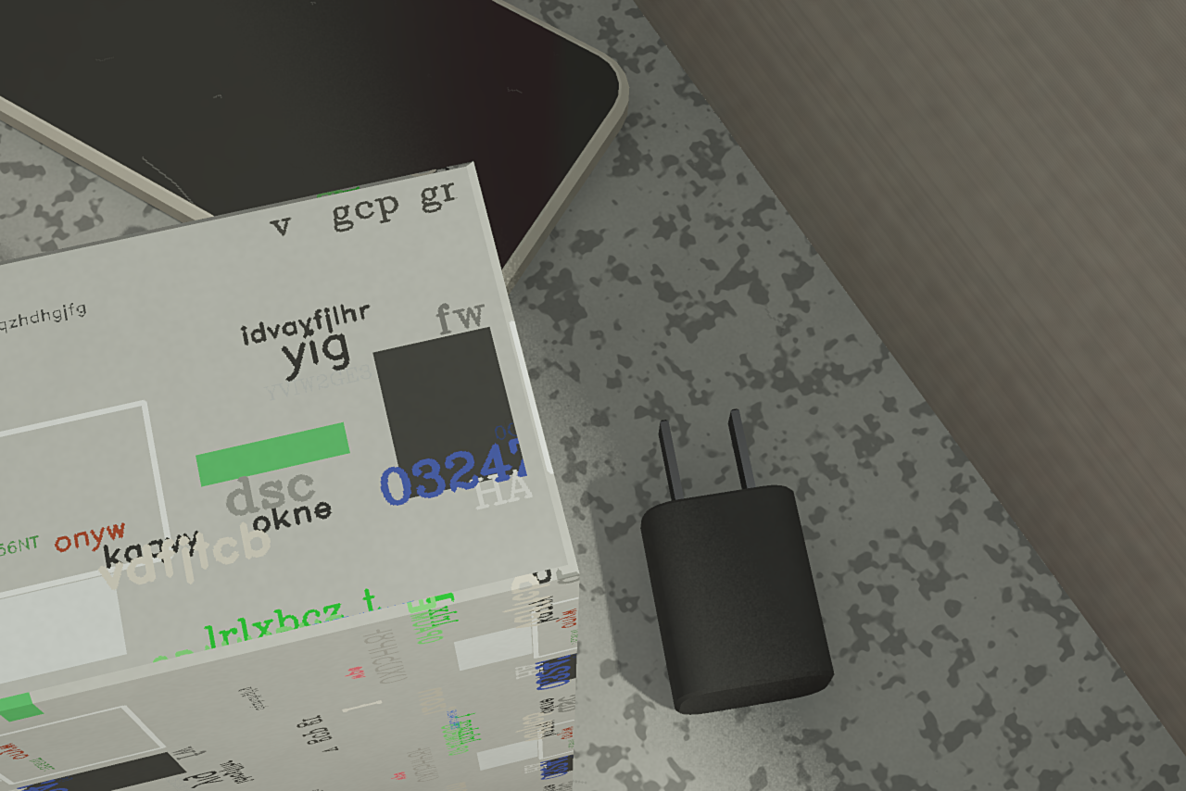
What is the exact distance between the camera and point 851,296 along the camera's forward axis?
1.165 feet

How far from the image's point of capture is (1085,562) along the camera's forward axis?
32.1 cm

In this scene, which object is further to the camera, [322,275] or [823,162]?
[823,162]

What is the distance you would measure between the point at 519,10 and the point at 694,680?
13.9cm

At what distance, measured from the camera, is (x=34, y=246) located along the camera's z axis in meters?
0.357

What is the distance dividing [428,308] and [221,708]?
0.133 feet

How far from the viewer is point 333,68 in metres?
0.363

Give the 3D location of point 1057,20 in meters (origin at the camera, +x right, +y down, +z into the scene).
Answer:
(0.059, -0.048, 0.242)

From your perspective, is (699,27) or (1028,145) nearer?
(1028,145)

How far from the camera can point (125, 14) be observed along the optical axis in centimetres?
36.6

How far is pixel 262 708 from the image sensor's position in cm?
17.4

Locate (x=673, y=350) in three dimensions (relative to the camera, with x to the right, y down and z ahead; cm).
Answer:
(1.5, -0.8, 35.1)

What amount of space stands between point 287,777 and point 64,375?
5.9cm

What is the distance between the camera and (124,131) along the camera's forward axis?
35.7 cm

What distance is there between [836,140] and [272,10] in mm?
117

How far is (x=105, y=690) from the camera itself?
0.156 m

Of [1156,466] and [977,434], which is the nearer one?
[1156,466]
